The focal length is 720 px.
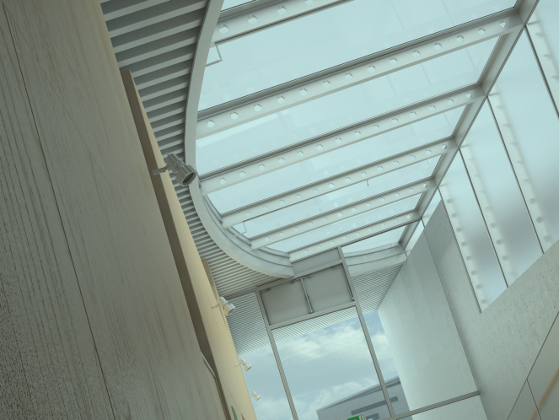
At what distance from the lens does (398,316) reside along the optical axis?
15297 millimetres

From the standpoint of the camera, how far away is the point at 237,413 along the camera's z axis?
5.26 meters

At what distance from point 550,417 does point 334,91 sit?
4736 mm

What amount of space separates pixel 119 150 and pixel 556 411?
630 centimetres

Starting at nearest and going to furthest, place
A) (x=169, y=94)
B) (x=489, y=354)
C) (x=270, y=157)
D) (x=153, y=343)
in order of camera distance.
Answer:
1. (x=153, y=343)
2. (x=169, y=94)
3. (x=270, y=157)
4. (x=489, y=354)

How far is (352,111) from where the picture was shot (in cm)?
1074

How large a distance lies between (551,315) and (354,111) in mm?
4121

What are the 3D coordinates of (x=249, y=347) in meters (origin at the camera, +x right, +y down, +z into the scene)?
(-0.66, 2.89, 15.07)

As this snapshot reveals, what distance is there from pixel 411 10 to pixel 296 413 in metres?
8.54

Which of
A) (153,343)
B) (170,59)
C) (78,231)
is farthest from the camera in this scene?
(170,59)

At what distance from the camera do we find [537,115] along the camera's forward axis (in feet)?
32.3

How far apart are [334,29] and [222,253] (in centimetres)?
522

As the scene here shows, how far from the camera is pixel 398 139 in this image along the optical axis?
1227 cm

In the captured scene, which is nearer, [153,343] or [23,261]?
[23,261]

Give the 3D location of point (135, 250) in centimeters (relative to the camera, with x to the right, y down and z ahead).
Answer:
(-37, 11, 189)

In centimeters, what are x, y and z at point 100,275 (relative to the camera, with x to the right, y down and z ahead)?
(-30, 11, 124)

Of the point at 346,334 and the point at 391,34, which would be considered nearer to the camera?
the point at 391,34

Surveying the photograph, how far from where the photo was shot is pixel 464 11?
9.40 m

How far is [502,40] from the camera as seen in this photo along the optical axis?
10424 mm

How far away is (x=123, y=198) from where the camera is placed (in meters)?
2.02

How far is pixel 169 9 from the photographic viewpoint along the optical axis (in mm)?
6585

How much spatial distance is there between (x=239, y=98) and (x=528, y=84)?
383 centimetres
